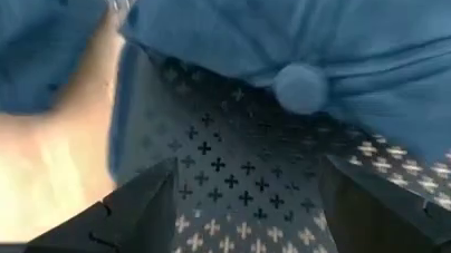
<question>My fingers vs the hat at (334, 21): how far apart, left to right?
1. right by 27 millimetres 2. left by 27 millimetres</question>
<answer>1. right by 27 millimetres</answer>
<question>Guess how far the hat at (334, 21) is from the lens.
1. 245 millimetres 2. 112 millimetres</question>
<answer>2. 112 millimetres</answer>
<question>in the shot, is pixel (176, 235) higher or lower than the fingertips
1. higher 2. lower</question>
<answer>2. lower</answer>
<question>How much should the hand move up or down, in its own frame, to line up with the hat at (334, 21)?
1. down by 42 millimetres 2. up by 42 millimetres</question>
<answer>2. up by 42 millimetres</answer>
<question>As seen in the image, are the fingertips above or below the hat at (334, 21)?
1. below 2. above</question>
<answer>1. below</answer>
